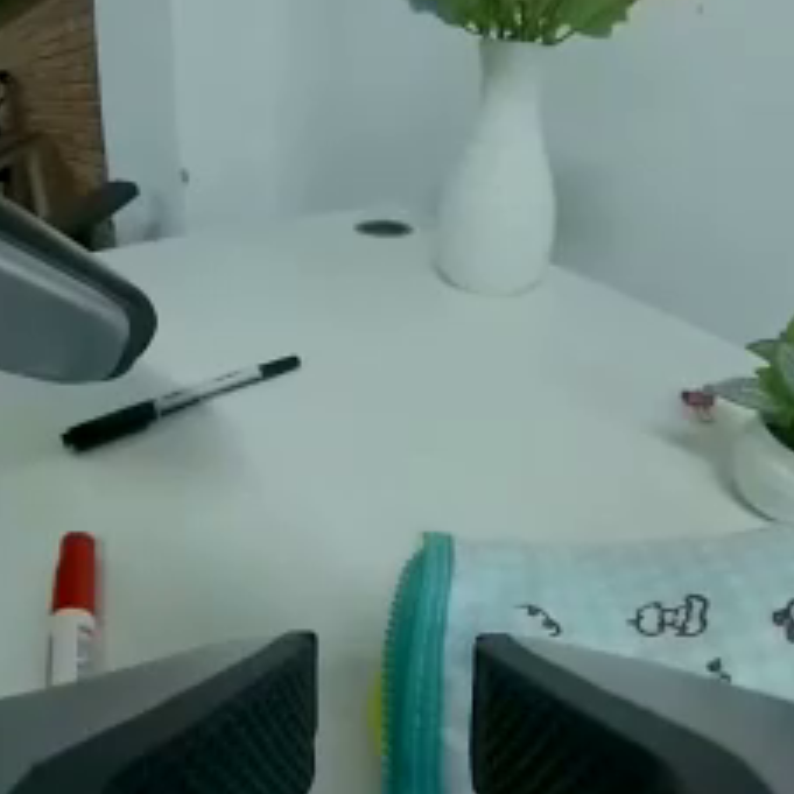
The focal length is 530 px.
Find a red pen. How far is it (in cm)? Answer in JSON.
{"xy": [71, 659], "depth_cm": 14.2}
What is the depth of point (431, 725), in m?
0.123
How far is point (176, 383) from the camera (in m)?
0.306
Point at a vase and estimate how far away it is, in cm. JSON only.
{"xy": [498, 204], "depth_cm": 39.7}
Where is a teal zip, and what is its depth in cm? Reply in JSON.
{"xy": [403, 690], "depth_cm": 13.2}
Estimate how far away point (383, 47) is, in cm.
70.5
